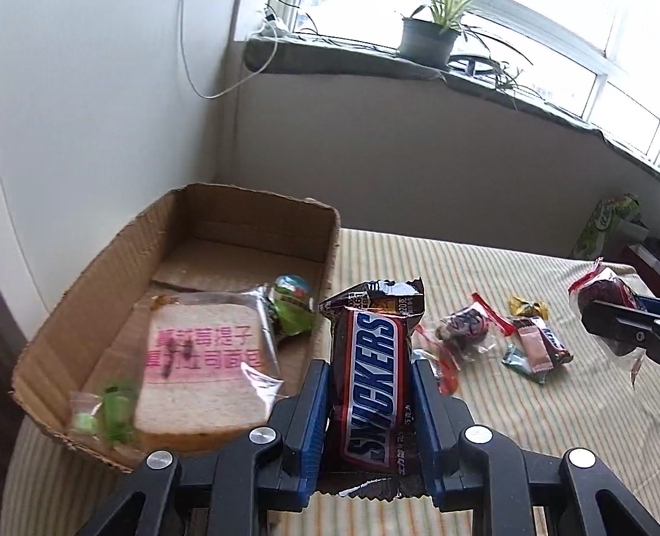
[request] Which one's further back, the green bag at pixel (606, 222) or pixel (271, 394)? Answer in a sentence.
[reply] Seen from the camera, of the green bag at pixel (606, 222) and pixel (271, 394) the further one is the green bag at pixel (606, 222).
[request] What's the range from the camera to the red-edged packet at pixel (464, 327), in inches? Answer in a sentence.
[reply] The camera is separated from the red-edged packet at pixel (464, 327) by 10.7 in.
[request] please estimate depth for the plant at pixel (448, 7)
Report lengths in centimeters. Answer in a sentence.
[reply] Seen from the camera, the plant at pixel (448, 7) lies at a depth of 61.5 cm.
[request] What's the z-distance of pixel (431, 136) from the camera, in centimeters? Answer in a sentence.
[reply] The z-distance from the camera to pixel (431, 136) is 73.8 cm.
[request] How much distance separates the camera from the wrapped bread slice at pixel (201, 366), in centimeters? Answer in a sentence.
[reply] In camera coordinates, the wrapped bread slice at pixel (201, 366) has a depth of 19.2 cm.
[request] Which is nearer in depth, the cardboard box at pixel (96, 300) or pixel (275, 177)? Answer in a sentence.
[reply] Of the cardboard box at pixel (96, 300) and pixel (275, 177), nearest the camera position is the cardboard box at pixel (96, 300).
